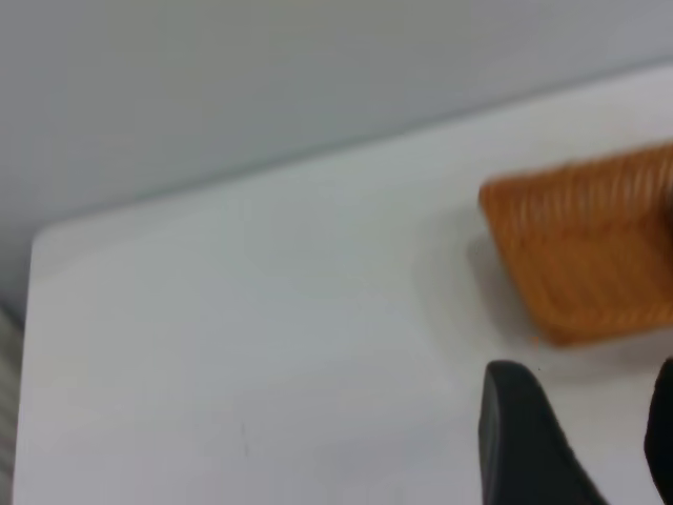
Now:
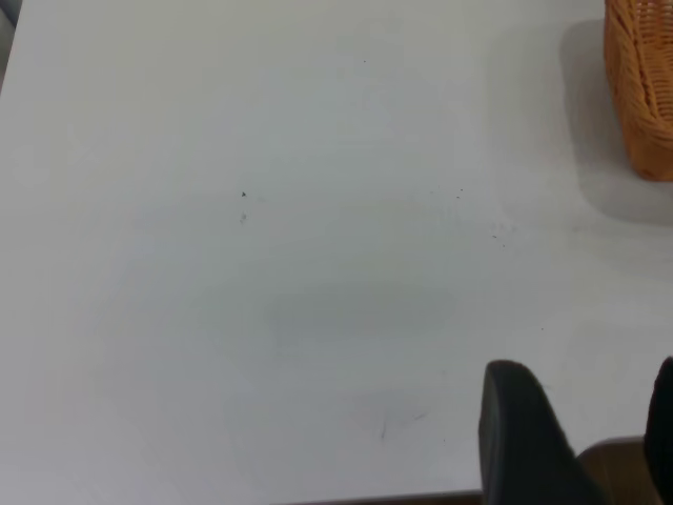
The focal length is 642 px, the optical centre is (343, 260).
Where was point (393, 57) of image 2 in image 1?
[340, 292]
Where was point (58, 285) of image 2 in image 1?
out of view
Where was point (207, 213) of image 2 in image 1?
[216, 456]
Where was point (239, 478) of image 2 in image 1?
out of view
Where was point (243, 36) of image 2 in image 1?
[218, 299]
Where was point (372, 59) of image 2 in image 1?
[324, 297]
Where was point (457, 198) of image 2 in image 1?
[418, 396]
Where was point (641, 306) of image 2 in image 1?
[584, 456]
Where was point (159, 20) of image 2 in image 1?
[146, 301]
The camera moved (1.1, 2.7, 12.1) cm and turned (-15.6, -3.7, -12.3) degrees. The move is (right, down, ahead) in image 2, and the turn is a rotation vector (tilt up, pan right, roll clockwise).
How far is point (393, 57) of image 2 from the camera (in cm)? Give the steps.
Same point in image 1: (340, 292)
Lens distortion: small
With the camera's turn undone = (340, 292) rotated by (15.6, 3.7, 12.3) degrees = (394, 119)
Disparity in y = 119 - 57 = 62 px
Pixels from centre = 119 - 260 = -141 px
Depth = (focal length · move down - pixels from centre · move ahead) / disparity = (642 · 2.7 - (-141) · 12.1) / 62 = (1733.4 - (-1706.1)) / 62 = 3439.5 / 62 = 55.5 cm
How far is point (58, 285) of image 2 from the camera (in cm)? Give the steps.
Same point in image 1: out of view, so can't triangulate
Depth ≈ 47.5 cm
